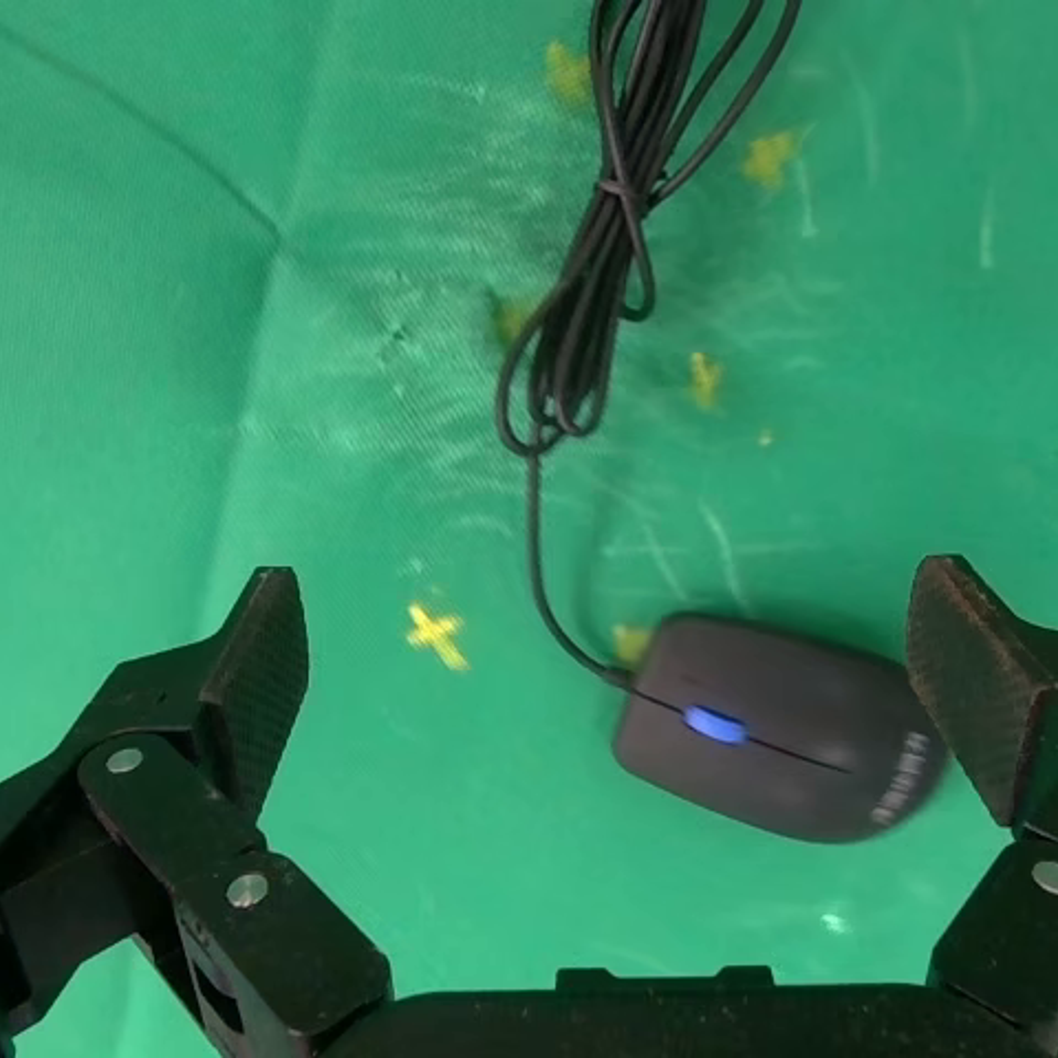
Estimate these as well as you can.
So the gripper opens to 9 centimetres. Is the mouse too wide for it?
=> Nope.
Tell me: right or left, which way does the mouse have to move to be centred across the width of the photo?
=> Left.
